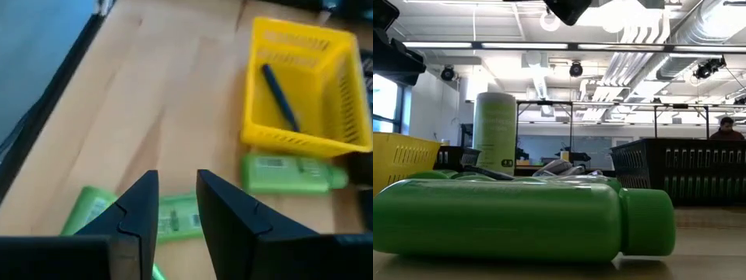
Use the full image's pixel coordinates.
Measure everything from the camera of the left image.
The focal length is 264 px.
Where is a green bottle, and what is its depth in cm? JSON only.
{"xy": [290, 173], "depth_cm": 24.9}
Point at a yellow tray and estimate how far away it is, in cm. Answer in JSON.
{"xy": [346, 109], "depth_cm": 26.7}
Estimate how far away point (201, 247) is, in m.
0.24
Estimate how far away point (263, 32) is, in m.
0.31
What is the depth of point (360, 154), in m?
0.25
